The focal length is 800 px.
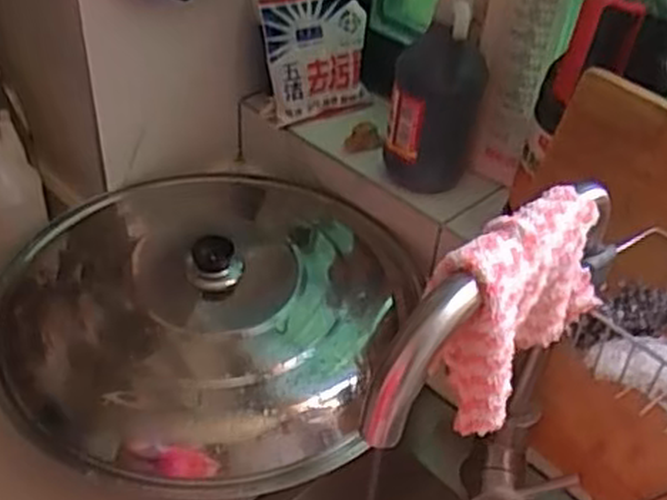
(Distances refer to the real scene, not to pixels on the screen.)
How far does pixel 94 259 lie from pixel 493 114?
1.418 ft

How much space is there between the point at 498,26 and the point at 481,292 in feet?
1.464

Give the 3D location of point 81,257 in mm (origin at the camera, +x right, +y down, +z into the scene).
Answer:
(-256, 8, 802)

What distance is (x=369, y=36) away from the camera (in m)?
0.968

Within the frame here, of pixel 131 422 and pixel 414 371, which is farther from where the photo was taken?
pixel 131 422

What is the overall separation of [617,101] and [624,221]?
95 mm

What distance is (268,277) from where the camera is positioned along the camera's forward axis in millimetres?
893

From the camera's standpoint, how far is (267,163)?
951 mm

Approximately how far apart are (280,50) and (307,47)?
3.1 cm

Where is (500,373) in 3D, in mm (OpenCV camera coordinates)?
(90, 68, 435)

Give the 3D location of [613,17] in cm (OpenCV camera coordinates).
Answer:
(20.9, -17.3, 61.8)

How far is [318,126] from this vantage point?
3.051 ft

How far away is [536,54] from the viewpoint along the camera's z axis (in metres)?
0.760

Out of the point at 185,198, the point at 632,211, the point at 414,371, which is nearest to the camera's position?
the point at 414,371

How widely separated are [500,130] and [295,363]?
1.145 feet

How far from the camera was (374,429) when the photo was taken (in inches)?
16.52

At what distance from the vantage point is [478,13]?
79.2 cm

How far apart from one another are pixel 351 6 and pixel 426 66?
0.632 ft

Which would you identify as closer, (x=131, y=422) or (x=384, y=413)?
(x=384, y=413)

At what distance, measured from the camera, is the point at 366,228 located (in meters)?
0.868

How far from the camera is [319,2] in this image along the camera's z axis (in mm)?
888

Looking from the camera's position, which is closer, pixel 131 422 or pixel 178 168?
pixel 131 422

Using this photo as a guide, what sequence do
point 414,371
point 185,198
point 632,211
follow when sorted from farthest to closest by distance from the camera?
point 185,198, point 632,211, point 414,371
